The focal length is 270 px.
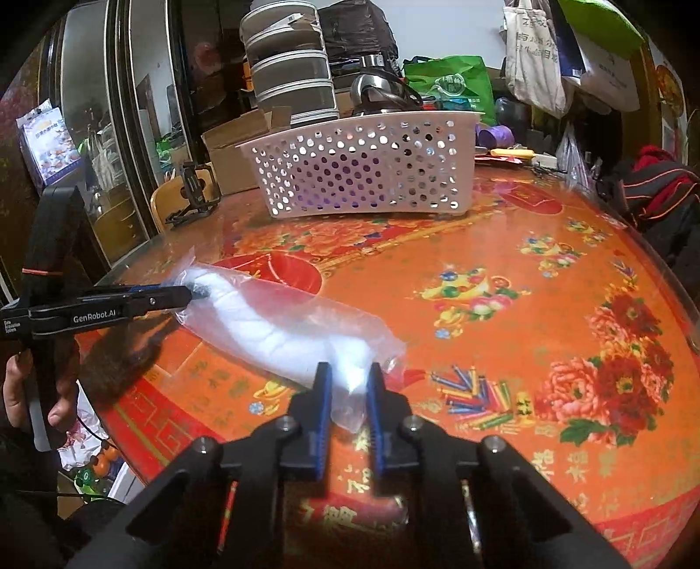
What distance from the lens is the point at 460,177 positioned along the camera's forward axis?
24.1 cm

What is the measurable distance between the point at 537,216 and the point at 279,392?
1.128 ft

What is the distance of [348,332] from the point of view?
0.151m

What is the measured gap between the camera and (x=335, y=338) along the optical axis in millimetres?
146

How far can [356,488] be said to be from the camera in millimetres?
94

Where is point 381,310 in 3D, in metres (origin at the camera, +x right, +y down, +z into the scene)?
(0.024, 0.007, 0.181)

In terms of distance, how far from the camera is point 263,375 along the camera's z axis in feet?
0.501

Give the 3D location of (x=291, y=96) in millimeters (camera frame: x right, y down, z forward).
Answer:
(-150, -557, 567)

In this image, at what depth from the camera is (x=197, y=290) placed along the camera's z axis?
0.686 ft

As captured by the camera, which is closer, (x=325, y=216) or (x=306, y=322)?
(x=306, y=322)

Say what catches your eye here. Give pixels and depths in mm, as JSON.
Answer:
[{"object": "bag", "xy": [271, 323], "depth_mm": 167}]

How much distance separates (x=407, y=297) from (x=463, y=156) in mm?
167

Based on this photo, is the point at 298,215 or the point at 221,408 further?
the point at 298,215

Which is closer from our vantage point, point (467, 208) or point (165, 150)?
point (467, 208)

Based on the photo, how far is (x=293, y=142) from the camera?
0.854ft

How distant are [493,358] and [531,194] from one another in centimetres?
35.4

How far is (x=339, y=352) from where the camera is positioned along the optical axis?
0.136 meters

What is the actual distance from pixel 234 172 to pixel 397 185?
52.7 centimetres
